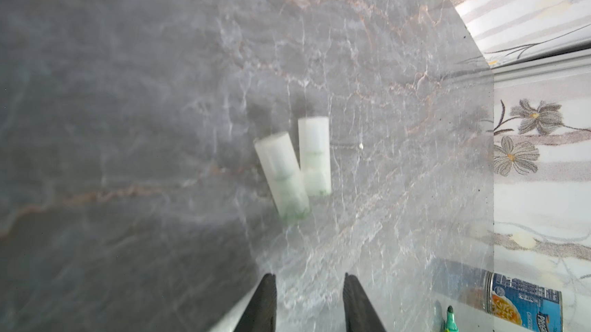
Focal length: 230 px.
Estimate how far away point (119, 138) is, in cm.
6.9
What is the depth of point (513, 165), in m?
0.616
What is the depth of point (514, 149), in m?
0.614
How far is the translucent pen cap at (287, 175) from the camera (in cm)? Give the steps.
Actual size ≈ 1.4 cm
Endpoints: (268, 182), (300, 171)
Apparent size = sqrt((300 - 268)^2 + (182 - 171)^2) = 34 px
Depth = focal length * actual size / apparent size = 230 * 1.4 / 34 = 9.5 cm
